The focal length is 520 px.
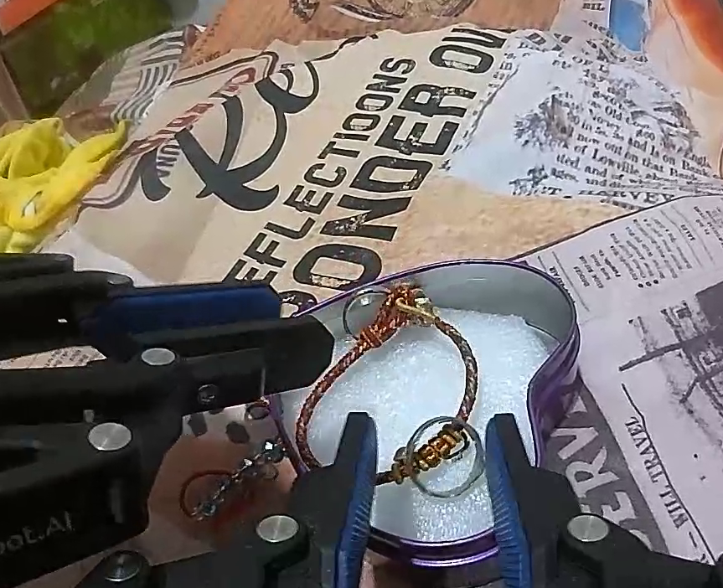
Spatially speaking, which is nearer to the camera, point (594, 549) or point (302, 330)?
point (594, 549)

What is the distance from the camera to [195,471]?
0.564ft

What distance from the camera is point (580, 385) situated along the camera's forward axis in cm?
16.3

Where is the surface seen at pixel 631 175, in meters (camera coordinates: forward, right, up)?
(0.244, 0.142, 0.065)

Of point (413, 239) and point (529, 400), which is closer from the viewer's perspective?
point (529, 400)

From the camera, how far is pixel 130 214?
266 mm

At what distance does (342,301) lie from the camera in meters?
0.17

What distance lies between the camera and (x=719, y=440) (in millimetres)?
132

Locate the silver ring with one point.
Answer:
(445, 459)

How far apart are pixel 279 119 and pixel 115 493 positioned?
0.29 m

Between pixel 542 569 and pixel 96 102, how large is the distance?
1.20 metres

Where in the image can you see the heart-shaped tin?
(557, 334)

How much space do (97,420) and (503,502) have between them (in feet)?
0.24

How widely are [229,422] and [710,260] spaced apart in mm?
206

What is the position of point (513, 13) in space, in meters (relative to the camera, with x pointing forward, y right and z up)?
(0.464, 0.149, 0.292)

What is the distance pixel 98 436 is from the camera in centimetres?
7.1

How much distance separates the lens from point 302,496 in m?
0.09

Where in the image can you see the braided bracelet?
(390,363)

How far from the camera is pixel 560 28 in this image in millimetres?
450
